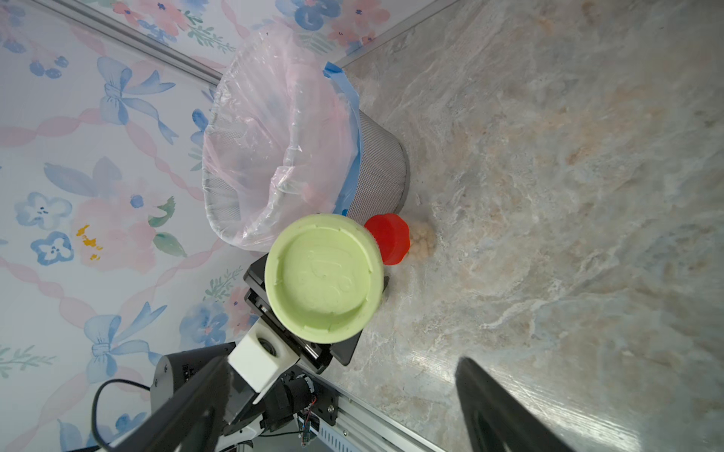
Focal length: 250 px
(1) Current distance from fingertips to the pale green round screw lid near <325, 269> (mm)? Digits only.
Solution: 75
(2) Current distance from fingertips to the red lid near <388, 228> (mm)? Digits only.
Solution: 272
